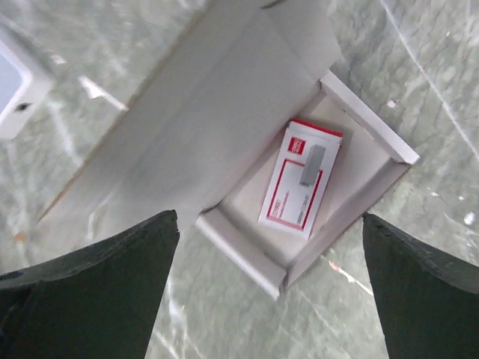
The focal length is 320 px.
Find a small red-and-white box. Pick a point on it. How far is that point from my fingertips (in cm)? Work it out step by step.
Where the fingertips would meet: at (268, 219), depth: about 14.9 cm
Small red-and-white box: at (310, 146), depth: about 21.4 cm
Forward = object depth - fingertip depth = 21.4 - 14.9 = 6.5 cm
Right of the fingertips: about 2.5 cm
Down from the fingertips: about -4.1 cm
Distance = sqrt(forward^2 + right^2 + down^2) = sqrt(6.5^2 + 2.5^2 + (-4.1)^2) = 8.1 cm
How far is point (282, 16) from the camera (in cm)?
13.7
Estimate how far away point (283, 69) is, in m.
0.169
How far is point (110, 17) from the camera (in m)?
0.245
